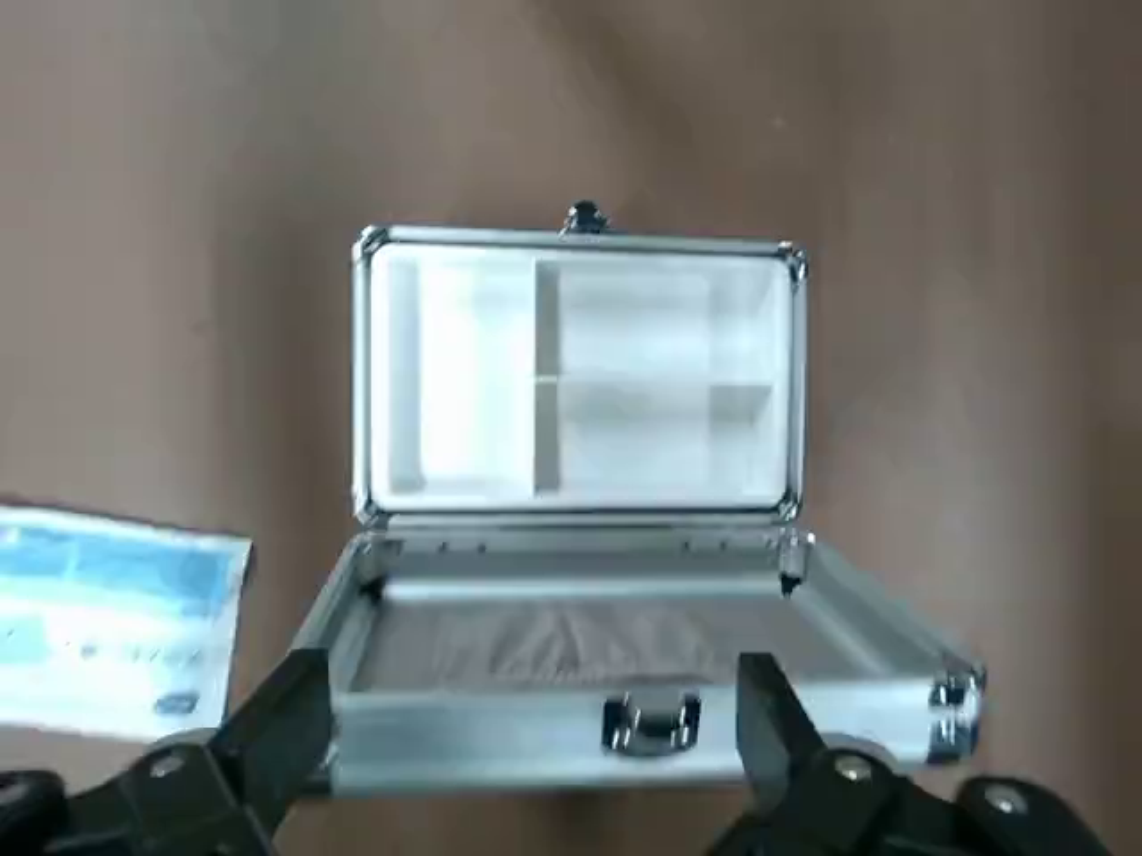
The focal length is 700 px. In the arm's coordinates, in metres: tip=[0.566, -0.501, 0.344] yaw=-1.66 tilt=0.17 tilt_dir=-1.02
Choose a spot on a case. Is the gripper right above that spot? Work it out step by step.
Case: at (548, 592)
Going straight down, the gripper lands at: (509, 521)
Error right in the image ≈ 0.020 m
Error up in the image ≈ -0.038 m
Image right, in the arm's axes = (cos(yaw), sin(yaw)) = (cos(-1.66), sin(-1.66)) = (-0.089, -0.996)
Image up, in the arm's axes = (-sin(yaw), cos(yaw)) = (0.996, -0.089)
Move = error right × image right + error up × image up = 0.020 × (-0.089, -0.996) + (-0.038) × (0.996, -0.089) = (-0.040, -0.017) m
New position = tip + move = (0.566, -0.501) + (-0.040, -0.017) = (0.526, -0.518) m
Length of the move = √((-0.040)² + (-0.017)²) = 0.043 m
Lined up (within 0.02 m)? 0.043 ≥ 0.02, so no
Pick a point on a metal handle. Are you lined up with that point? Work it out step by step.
Metal handle: at (639, 732)
Going straight down, the gripper lands at: (509, 521)
Error right in the image ≈ 0.038 m
Error up in the image ≈ -0.049 m
Image right, in the arm's axes = (cos(yaw), sin(yaw)) = (cos(-1.66), sin(-1.66)) = (-0.089, -0.996)
Image up, in the arm's axes = (-sin(yaw), cos(yaw)) = (0.996, -0.089)
Move = error right × image right + error up × image up = 0.038 × (-0.089, -0.996) + (-0.049) × (0.996, -0.089) = (-0.052, -0.033) m
New position = tip + move = (0.566, -0.501) + (-0.052, -0.033) = (0.514, -0.534) m
Length of the move = √((-0.052)² + (-0.033)²) = 0.062 m
Lined up (within 0.02 m)? 0.062 ≥ 0.02, so no
